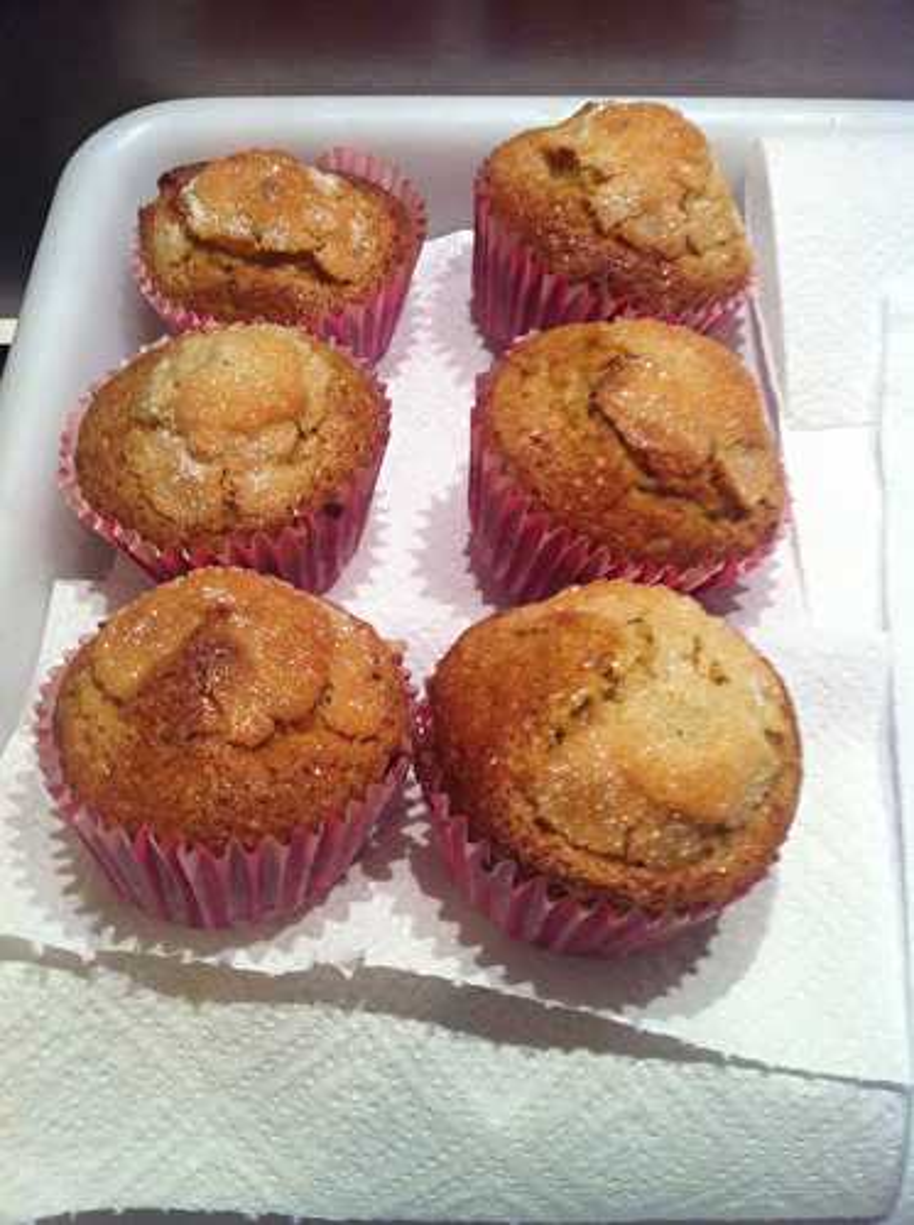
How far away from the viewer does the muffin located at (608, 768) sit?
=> 15.3 inches.
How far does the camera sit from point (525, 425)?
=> 17.8 inches.
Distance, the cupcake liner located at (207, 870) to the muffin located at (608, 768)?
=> 3.1 inches.
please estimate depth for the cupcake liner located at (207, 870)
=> 15.5 inches.
